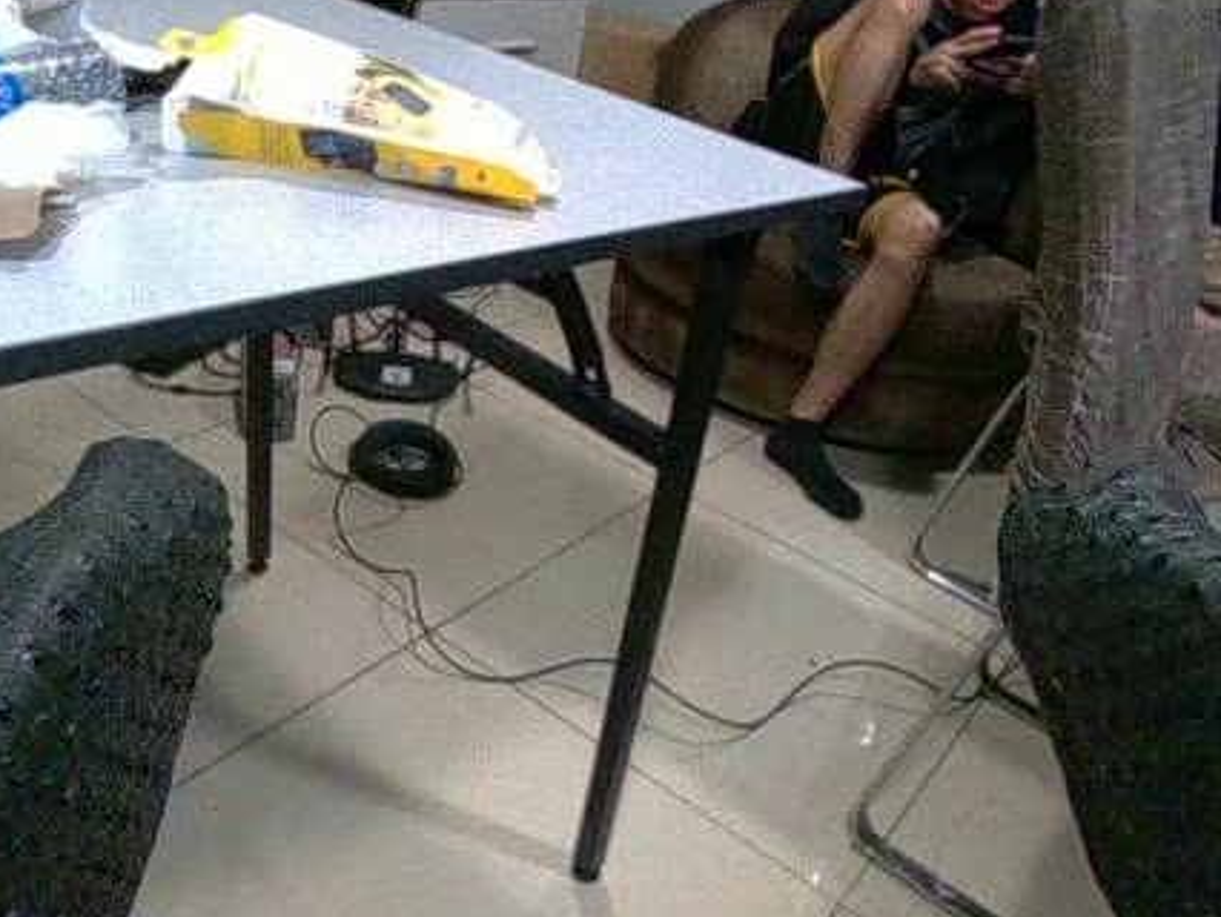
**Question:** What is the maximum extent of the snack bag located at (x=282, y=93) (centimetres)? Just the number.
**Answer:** 19.0

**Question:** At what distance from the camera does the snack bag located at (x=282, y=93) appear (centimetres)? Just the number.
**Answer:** 61.0

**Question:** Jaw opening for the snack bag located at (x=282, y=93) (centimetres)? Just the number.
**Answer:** 6.5

